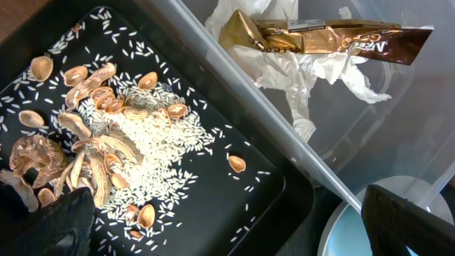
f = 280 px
1. Point the gripper at the black tray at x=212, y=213: going by the camera picture, up or down?
down
2. How big is the sideways gap from the hand to the black tray, and which way? A rough figure will do. Don't use digits.
two centimetres left
3. how much further does the gripper need to advance to be level with the black tray
A rough figure will do. Don't use digits.
twelve centimetres
